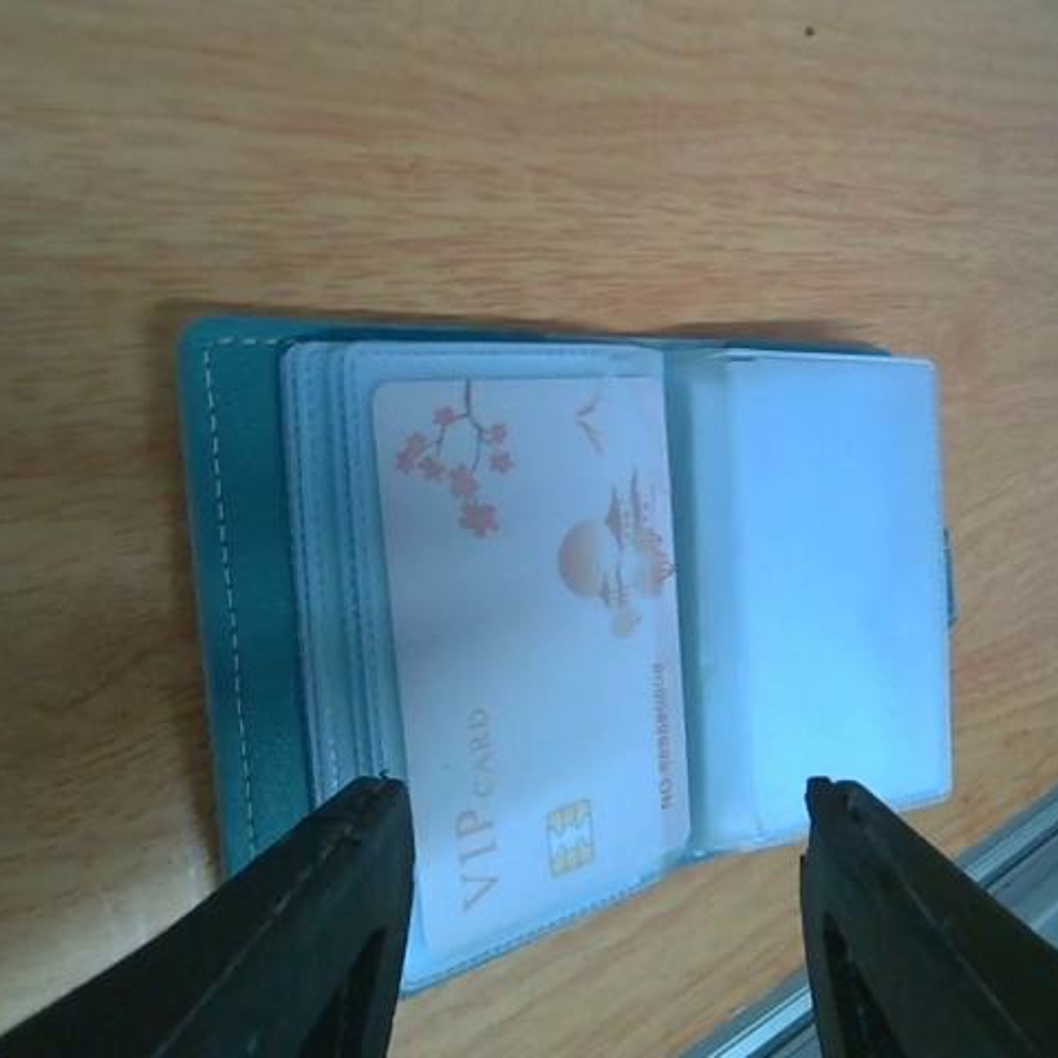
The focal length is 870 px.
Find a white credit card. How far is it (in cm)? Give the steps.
Pixel: (523, 486)
Endpoints: (516, 380), (554, 914)
Apparent size = √((554 - 516)² + (914 - 380)²) = 535 px
Actual size ≈ 8.7 cm
Distance = focal length × actual size / apparent size = 870 × 8.7 / 535 = 14.1 cm
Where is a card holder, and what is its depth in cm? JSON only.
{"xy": [801, 684], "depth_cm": 17.2}
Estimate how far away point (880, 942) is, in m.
0.07
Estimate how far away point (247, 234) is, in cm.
12.1
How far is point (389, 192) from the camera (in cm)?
13.3
